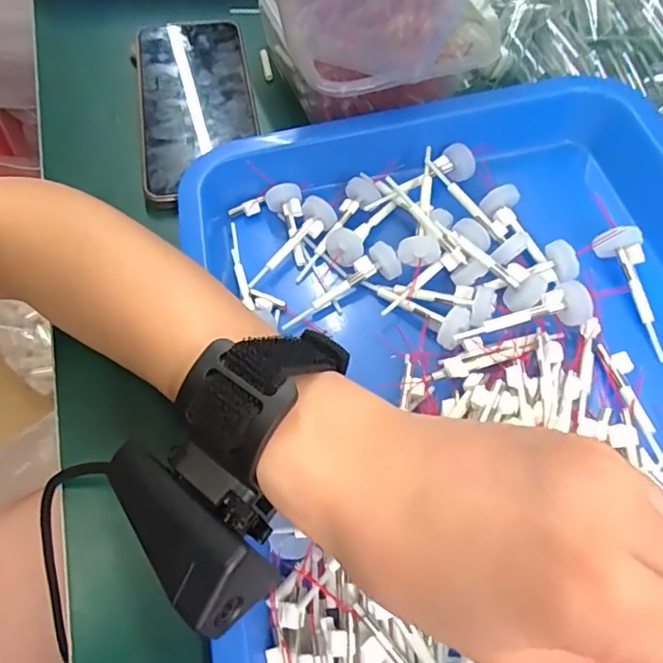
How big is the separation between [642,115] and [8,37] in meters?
0.725

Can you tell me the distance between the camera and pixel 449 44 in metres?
0.322

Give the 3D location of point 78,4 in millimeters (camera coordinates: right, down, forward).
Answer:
(-210, -269, 409)

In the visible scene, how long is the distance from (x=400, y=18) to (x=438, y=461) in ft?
0.833

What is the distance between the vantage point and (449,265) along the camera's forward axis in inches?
11.21

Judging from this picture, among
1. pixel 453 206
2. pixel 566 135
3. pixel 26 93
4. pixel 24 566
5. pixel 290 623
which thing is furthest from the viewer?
pixel 26 93

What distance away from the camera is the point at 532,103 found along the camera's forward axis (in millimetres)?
316

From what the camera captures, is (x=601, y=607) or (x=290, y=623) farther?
(x=290, y=623)

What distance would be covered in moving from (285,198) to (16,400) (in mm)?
940

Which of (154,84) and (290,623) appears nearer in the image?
(290,623)

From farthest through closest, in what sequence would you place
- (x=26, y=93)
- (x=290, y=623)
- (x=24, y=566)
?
1. (x=26, y=93)
2. (x=24, y=566)
3. (x=290, y=623)

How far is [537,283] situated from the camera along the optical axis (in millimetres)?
267

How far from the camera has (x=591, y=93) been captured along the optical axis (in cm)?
31.1

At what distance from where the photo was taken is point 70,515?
0.775 ft

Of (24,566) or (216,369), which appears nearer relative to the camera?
(216,369)

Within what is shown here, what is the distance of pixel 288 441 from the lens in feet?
0.543

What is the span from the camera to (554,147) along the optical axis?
328mm

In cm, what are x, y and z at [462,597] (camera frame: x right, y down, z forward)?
(3.0, 6.3, 13.4)

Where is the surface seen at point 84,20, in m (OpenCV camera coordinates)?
(-0.202, -0.253, 0.404)

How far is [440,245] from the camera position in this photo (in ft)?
0.924

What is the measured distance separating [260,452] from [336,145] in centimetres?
20.9

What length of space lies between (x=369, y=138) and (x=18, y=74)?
593 mm

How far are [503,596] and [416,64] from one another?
26.5 centimetres
